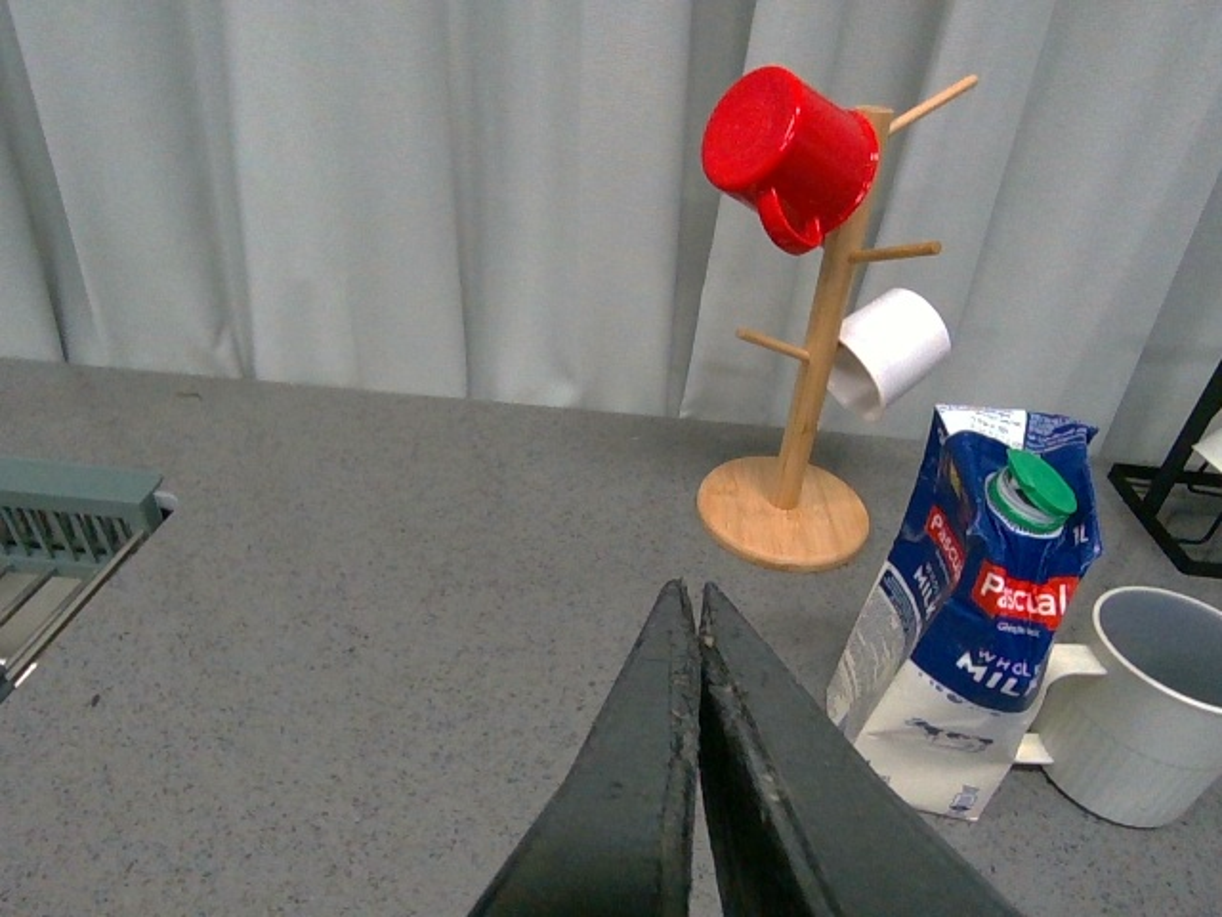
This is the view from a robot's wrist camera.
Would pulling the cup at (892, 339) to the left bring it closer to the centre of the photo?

yes

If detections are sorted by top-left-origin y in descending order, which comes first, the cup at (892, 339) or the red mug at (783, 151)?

the cup

